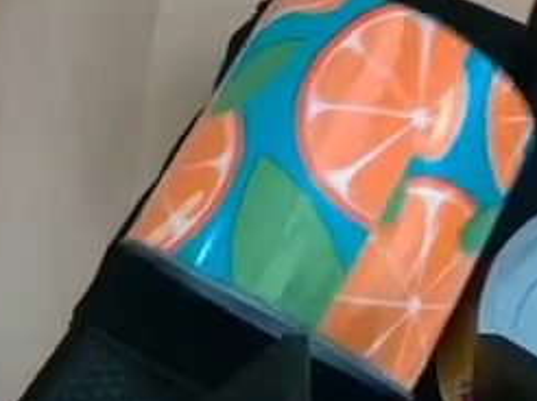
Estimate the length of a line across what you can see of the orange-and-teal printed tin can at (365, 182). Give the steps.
True size ~ 5.6 cm
Edges: (214, 97), (482, 249)
Size in pixels = sqrt((482 - 214)**2 + (249 - 97)**2) = 308 px
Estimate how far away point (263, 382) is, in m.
0.087
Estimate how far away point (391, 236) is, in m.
0.117
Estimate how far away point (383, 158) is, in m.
0.117
